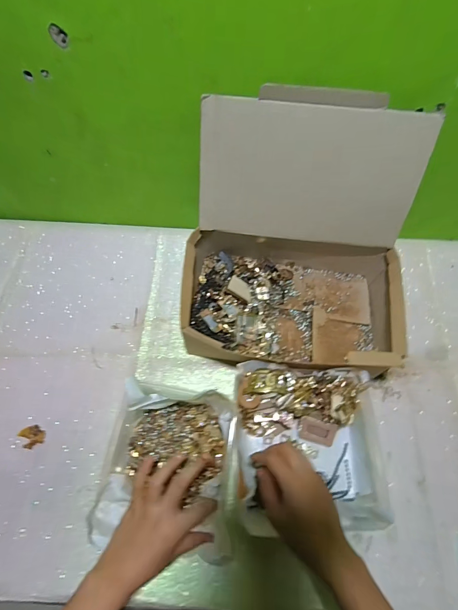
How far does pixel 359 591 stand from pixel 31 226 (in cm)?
76.5

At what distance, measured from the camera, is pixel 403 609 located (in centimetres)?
42.8

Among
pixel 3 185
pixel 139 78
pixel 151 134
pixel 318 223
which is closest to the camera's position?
pixel 139 78

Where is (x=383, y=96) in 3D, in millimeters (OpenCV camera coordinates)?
(189, -255, 405)

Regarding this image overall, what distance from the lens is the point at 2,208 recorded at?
2.177 feet

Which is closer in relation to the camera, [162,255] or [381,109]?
[381,109]

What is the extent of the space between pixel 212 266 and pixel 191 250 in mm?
94

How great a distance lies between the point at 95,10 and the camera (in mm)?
372

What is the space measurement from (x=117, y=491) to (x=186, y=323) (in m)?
0.237

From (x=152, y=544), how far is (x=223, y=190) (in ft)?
1.537

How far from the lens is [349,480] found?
0.486 meters

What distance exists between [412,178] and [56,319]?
61.7cm

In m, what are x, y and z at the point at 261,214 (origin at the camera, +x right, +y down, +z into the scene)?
(0.054, -0.150, 0.548)

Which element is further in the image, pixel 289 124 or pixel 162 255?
pixel 162 255

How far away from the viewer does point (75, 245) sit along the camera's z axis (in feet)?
2.183

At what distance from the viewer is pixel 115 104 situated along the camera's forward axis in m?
0.461

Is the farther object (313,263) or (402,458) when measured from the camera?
(313,263)

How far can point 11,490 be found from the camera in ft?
1.585

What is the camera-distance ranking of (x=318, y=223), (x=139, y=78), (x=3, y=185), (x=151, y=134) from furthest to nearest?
(x=3, y=185), (x=318, y=223), (x=151, y=134), (x=139, y=78)

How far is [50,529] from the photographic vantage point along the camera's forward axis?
1.531 ft

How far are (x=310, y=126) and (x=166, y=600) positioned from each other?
2.179 ft

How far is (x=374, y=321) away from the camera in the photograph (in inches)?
22.84

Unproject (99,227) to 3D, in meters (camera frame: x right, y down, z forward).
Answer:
(-0.263, -0.159, 0.682)
